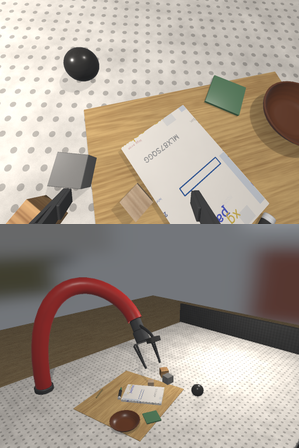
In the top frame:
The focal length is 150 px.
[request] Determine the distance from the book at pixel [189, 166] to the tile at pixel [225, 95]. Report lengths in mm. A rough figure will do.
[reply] Approximately 148 millimeters.
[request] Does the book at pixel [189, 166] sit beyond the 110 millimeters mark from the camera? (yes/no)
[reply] yes
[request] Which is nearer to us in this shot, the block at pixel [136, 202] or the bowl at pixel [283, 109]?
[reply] The closer one is the block.
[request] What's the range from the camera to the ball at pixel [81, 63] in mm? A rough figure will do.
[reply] About 240 millimeters.
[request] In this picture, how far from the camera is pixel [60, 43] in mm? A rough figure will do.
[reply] 317 millimeters.
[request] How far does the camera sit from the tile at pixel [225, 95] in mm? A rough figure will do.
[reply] The depth is 281 millimeters.
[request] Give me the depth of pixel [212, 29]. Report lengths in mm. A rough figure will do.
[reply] Maybe 356 millimeters.
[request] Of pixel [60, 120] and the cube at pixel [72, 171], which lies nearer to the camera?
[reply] It looks like the cube at pixel [72, 171] is nearer.
